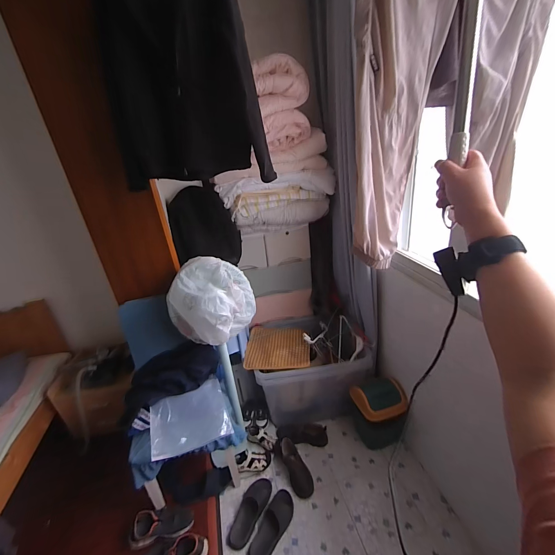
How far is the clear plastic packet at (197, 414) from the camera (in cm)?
133.1
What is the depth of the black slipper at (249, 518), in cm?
139.1
